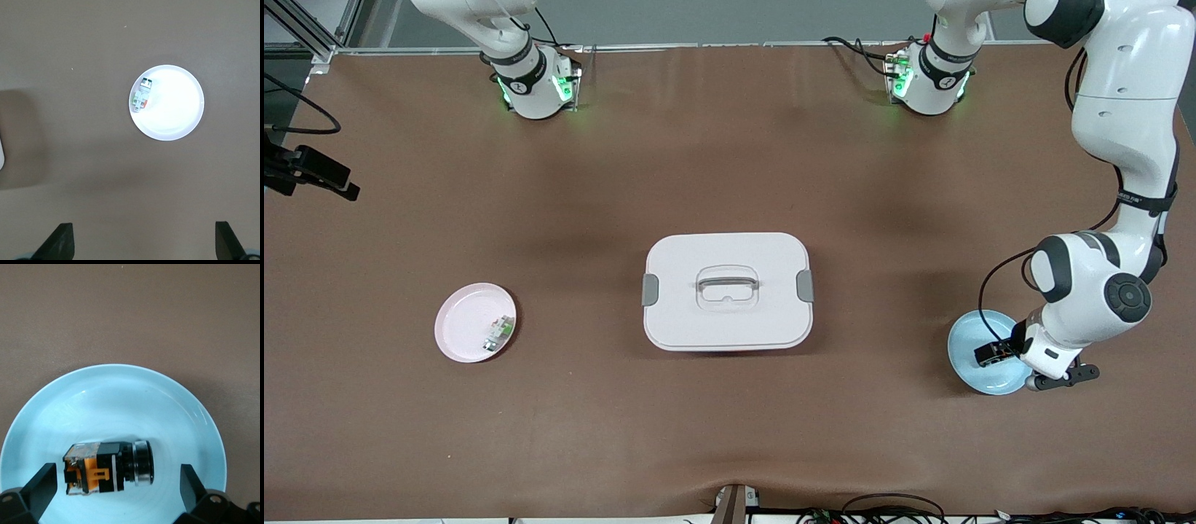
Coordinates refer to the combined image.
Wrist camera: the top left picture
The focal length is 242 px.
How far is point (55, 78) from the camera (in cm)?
60.1
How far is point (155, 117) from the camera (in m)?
0.608
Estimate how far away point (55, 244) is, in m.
0.122
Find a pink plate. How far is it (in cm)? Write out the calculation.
Pixel: (175, 113)
Edge pixels: (166, 65), (166, 140)
Size in pixels = 140 − 65 = 75 px
Physical size ≈ 18.6 cm
Distance = focal length × physical size ÷ size in pixels = 242 × 18.6 ÷ 75 = 60.0 cm
